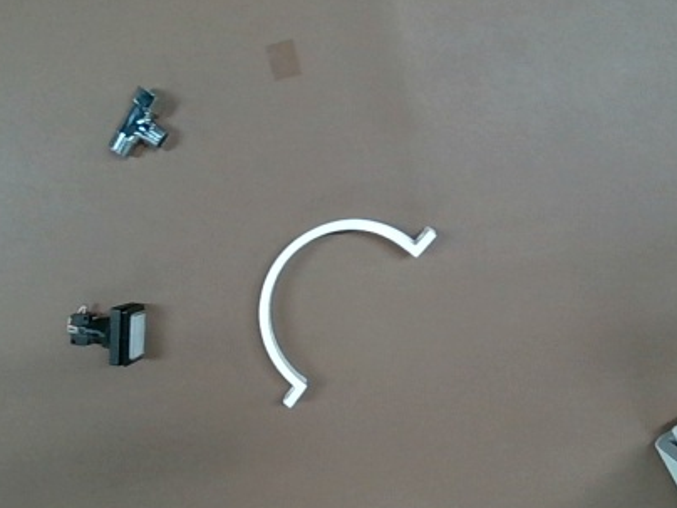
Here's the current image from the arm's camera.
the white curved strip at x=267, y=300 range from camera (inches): 22
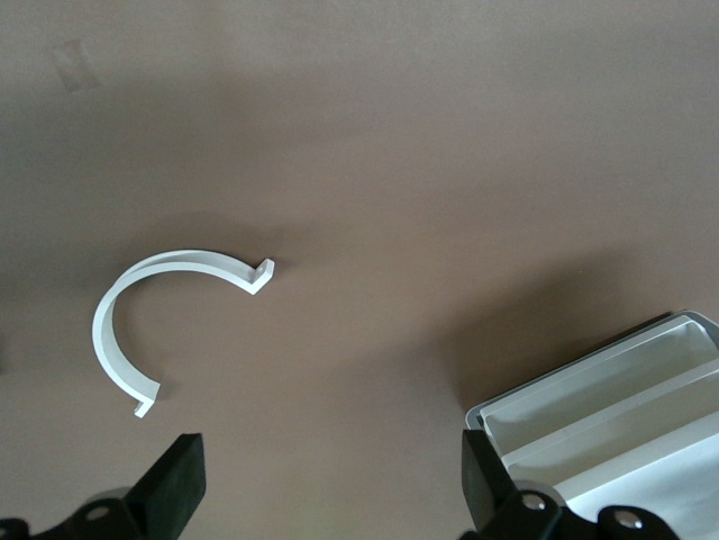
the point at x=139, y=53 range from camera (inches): 12
